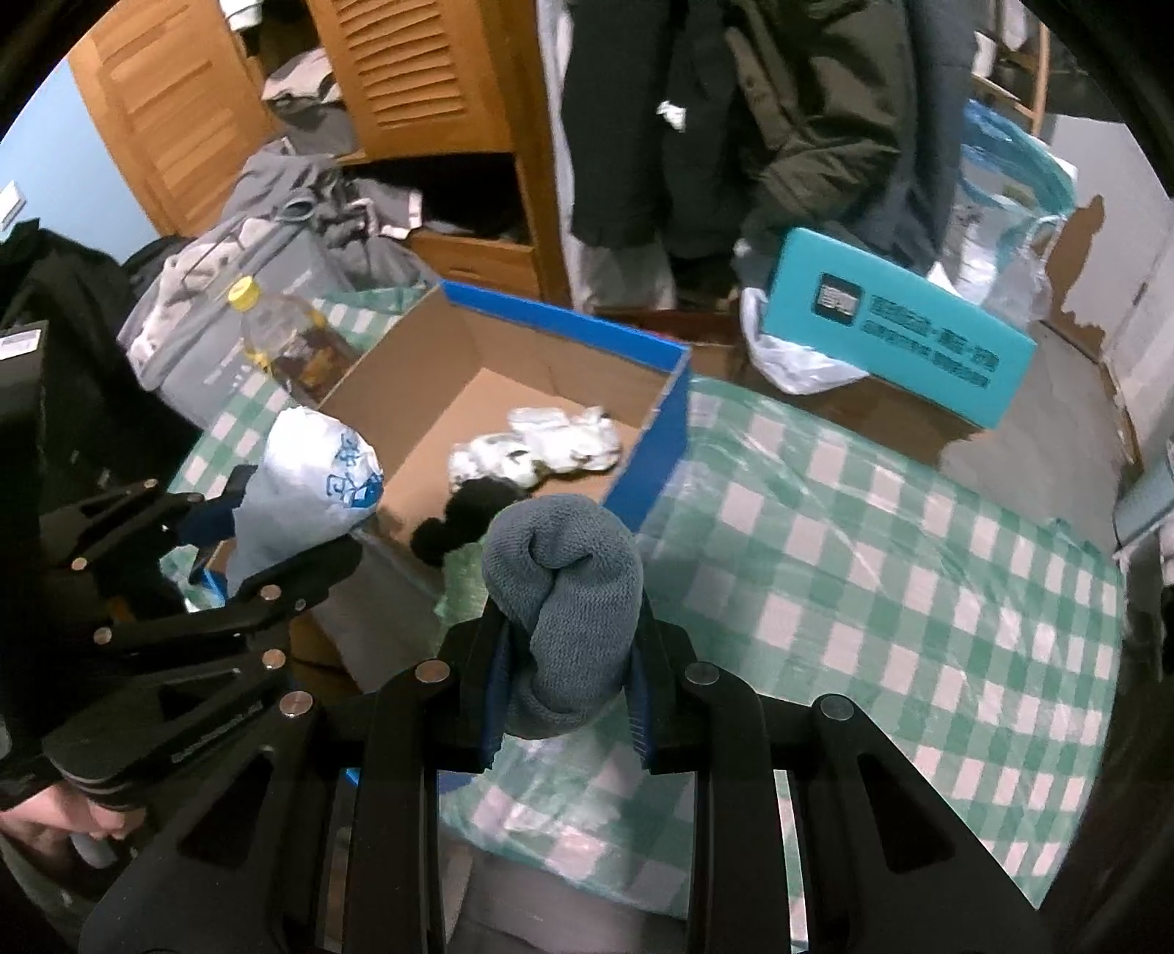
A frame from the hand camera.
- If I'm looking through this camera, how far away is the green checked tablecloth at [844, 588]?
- Depth: 29 centimetres.
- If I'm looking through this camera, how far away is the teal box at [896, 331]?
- Depth: 38 centimetres.
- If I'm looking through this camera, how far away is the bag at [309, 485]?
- Depth: 14 centimetres.
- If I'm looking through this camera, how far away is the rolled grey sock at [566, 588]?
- Depth: 10 centimetres.
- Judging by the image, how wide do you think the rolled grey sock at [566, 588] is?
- Close to 3 centimetres.
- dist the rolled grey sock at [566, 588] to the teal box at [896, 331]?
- My estimate is 50 centimetres.
